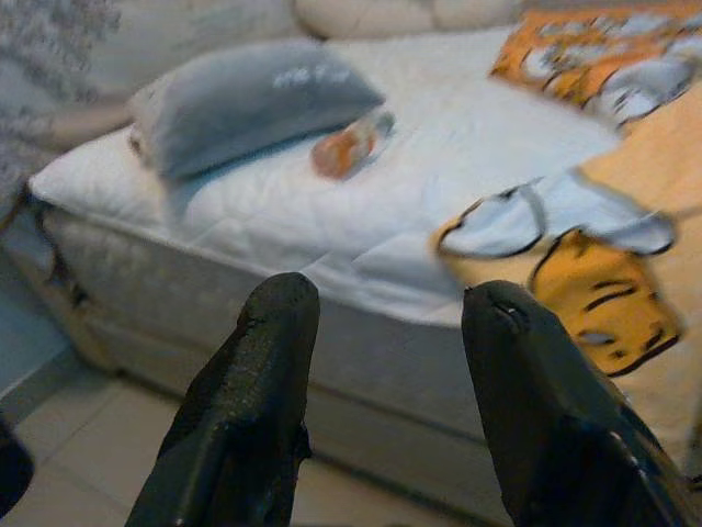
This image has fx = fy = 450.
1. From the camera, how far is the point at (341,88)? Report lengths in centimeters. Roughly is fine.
The estimated depth of the point at (341,88) from the camera is 73 centimeters.
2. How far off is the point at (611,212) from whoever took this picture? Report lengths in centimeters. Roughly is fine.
The point at (611,212) has a depth from the camera of 43 centimeters.
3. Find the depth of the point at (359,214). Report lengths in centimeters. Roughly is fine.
Measured from the camera, the point at (359,214) is 57 centimeters away.
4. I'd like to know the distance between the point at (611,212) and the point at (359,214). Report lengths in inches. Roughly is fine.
From the point at (611,212) to the point at (359,214) it is 11 inches.
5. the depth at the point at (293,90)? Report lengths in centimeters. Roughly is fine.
Seen from the camera, the point at (293,90) lies at a depth of 70 centimeters.
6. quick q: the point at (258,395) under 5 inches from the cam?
Yes
